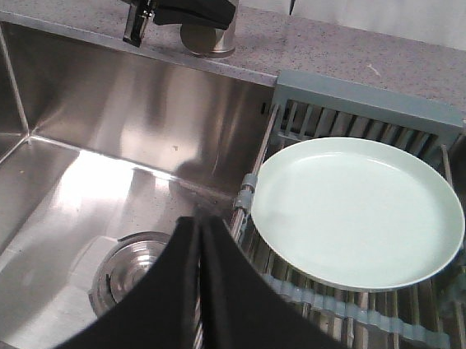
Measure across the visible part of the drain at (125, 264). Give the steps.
True span ~ 11.8 cm
Edges: (91, 304), (154, 232)
Span in pixels = sqrt((154 - 91)**2 + (304 - 232)**2) = 96 px
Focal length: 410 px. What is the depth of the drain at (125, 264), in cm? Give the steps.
Distance from the camera = focal length * true span / span in pixels = 410 * 11.8 / 96 = 50.4 cm
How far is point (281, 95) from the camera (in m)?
0.466
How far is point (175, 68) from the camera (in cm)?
51.3
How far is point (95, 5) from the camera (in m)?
0.615
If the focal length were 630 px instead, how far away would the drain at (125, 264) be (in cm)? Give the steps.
Distance from the camera = focal length * true span / span in pixels = 630 * 11.8 / 96 = 77.4 cm
